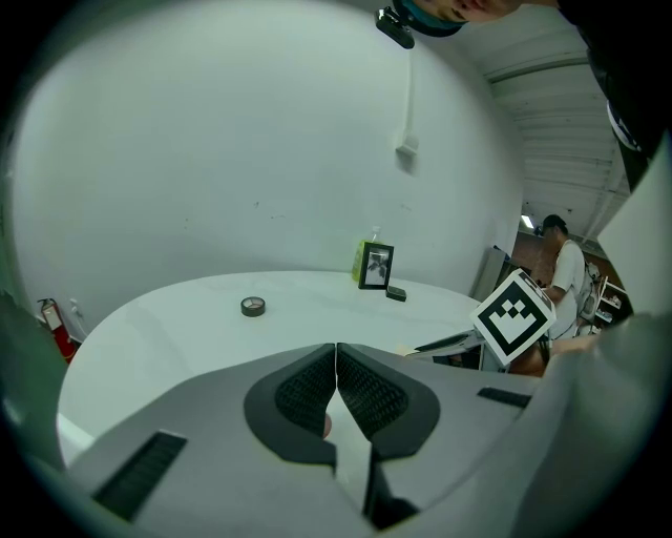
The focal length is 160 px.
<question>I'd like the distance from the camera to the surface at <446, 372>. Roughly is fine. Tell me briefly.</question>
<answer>6 centimeters, roughly.</answer>
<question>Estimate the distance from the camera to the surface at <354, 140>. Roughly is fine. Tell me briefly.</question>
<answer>Close to 51 centimeters.</answer>
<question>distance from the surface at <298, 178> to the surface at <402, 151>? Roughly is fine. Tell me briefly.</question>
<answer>Best guess: 46 centimeters.</answer>
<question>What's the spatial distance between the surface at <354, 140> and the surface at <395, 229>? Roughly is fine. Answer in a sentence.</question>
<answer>I get 41 centimeters.</answer>
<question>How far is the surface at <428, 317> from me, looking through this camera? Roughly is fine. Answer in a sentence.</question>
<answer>I'd say 41 centimeters.</answer>
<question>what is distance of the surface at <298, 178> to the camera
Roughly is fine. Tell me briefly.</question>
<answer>About 50 centimeters from the camera.</answer>
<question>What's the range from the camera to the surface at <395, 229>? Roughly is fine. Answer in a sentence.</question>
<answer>That's 68 centimeters.</answer>
